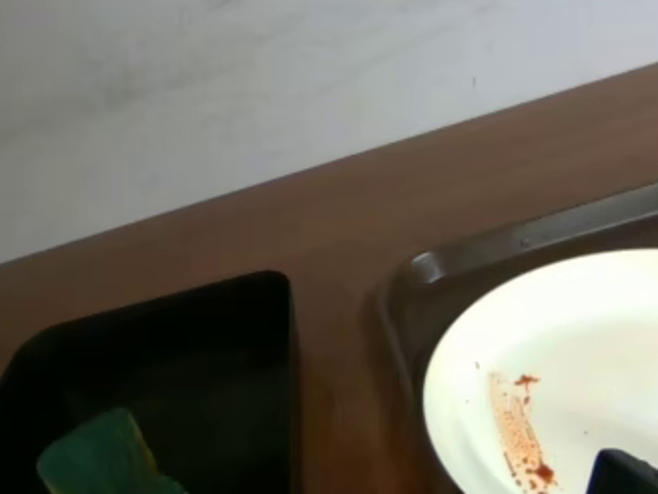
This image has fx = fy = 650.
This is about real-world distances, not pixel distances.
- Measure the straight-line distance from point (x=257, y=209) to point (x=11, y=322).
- around 23.6 cm
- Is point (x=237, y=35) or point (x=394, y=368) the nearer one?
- point (x=394, y=368)
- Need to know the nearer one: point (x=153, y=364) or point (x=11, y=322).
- point (x=153, y=364)
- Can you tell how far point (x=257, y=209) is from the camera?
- around 58.5 cm
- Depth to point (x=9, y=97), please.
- around 57.8 cm
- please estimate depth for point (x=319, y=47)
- around 58.2 cm
